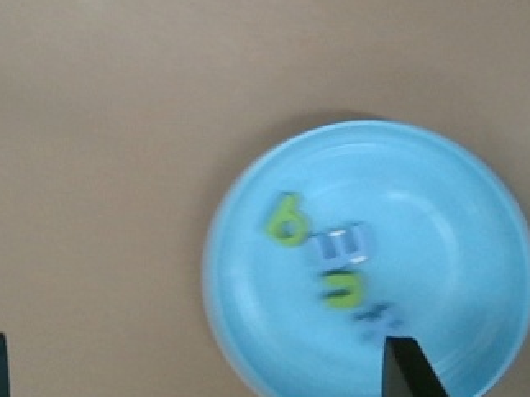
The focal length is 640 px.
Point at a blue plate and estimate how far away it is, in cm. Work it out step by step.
Position in the image: (366, 232)
Opposite edges: (211, 324), (525, 225)
Span in pixels = sqrt((525 - 211)^2 + (324 - 225)^2) = 329 px
Real span ≈ 20.5 cm
Depth = focal length * real span / span in pixels = 640 * 20.5 / 329 = 39.9 cm
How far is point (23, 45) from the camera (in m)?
0.439
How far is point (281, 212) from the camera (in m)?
0.414
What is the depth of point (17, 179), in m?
0.447
